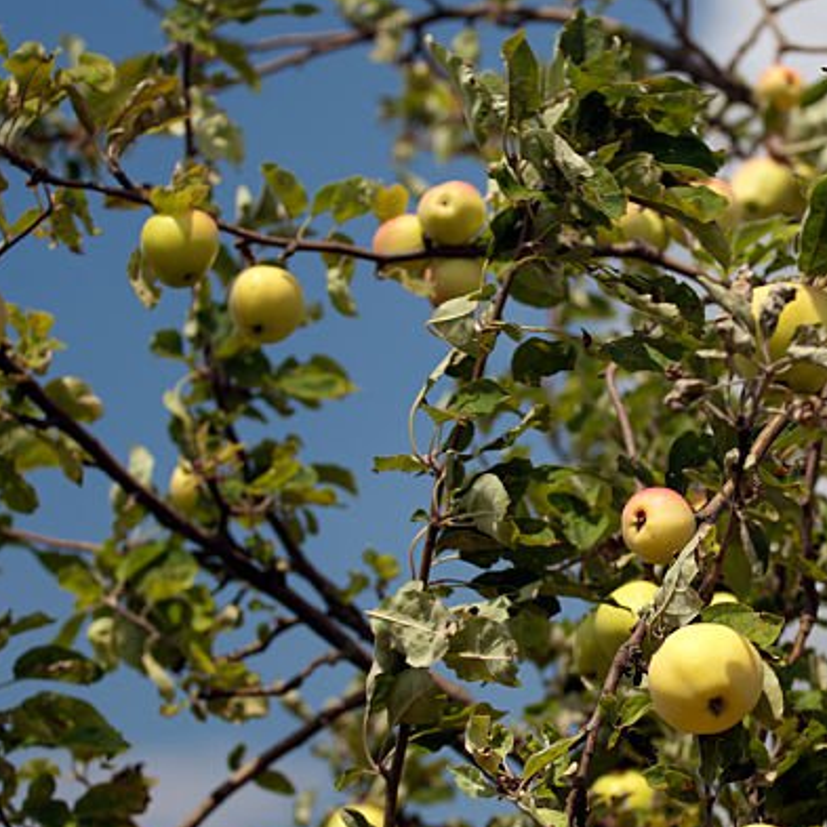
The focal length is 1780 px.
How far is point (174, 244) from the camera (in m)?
3.457
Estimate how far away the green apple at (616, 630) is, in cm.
279.9
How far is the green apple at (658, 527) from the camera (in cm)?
260.9
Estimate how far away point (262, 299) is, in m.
3.656
